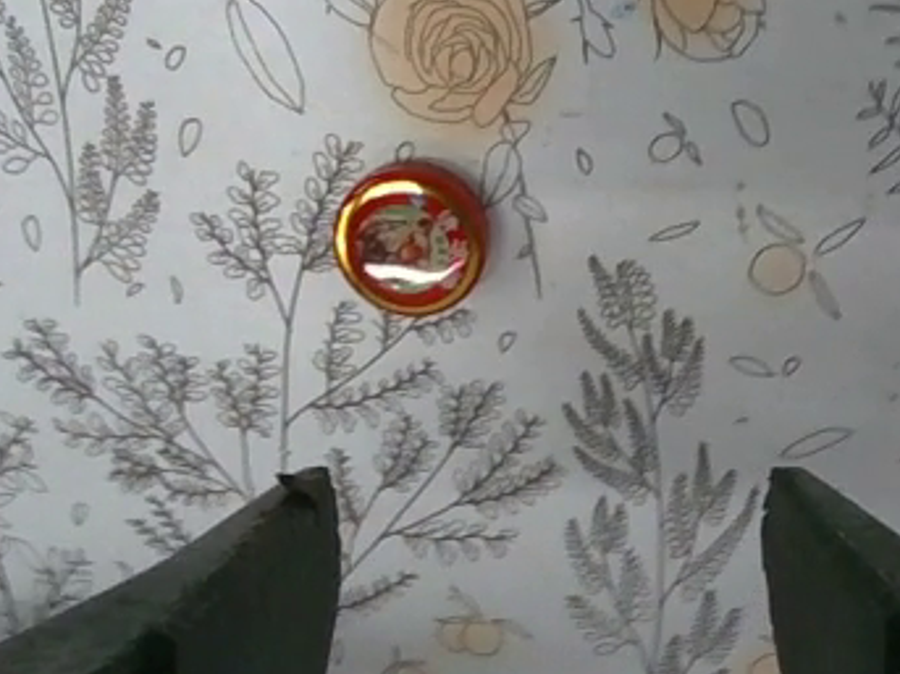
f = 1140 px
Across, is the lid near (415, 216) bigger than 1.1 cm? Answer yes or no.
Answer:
yes
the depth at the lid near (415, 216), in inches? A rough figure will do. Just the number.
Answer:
7
